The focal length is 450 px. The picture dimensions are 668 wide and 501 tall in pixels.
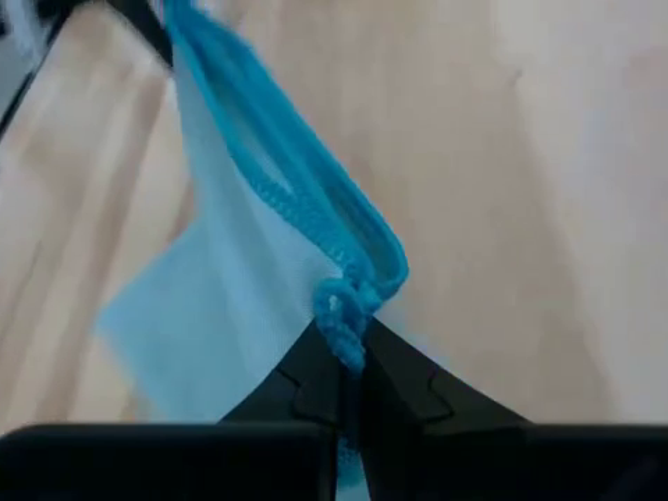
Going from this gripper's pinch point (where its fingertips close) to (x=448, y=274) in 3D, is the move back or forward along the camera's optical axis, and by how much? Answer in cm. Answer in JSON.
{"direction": "forward", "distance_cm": 8.7}

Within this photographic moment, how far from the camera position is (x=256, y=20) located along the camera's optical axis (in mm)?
355

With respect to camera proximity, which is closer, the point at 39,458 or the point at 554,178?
the point at 39,458

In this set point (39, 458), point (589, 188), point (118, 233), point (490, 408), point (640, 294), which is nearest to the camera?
point (39, 458)

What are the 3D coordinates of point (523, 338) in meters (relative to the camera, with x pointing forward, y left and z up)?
(0.175, -0.071, -0.033)

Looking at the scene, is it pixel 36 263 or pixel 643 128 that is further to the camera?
pixel 36 263

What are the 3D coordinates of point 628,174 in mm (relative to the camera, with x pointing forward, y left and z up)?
(198, -122, 32)

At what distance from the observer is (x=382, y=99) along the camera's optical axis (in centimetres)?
26.6

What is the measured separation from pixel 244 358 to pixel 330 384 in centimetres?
14.3

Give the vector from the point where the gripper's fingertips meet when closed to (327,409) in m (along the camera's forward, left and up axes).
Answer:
(-0.048, 0.002, -0.003)

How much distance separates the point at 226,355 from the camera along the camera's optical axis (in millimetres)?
207

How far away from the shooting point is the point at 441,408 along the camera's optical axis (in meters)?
0.062

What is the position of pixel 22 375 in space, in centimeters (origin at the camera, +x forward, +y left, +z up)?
(23.6, 17.5, -7.0)

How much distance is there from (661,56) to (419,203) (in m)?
0.132

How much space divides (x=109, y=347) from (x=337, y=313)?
7.02 inches

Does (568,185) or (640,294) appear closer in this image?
(640,294)

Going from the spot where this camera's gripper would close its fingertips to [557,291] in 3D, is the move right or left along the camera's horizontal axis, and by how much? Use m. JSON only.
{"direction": "right", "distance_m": 0.085}

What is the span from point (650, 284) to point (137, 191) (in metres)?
0.277

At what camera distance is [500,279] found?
7.46 inches

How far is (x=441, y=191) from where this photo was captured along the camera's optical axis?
0.220 m

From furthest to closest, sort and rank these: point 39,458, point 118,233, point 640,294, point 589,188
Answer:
point 118,233 → point 589,188 → point 640,294 → point 39,458

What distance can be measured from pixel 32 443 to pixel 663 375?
18.3 cm

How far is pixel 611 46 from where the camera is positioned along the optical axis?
0.775 feet

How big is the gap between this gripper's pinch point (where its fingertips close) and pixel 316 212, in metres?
0.047

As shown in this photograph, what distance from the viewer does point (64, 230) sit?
0.958ft

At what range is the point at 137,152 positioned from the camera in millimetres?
313

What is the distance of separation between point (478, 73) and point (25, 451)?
0.269 meters
